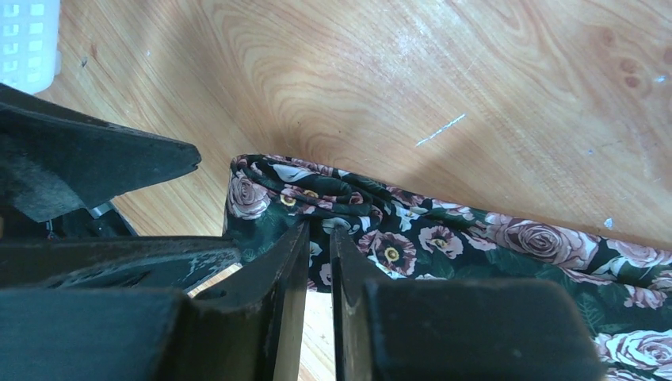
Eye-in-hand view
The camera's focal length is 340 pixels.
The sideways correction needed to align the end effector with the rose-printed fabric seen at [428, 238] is 0.047 m right.
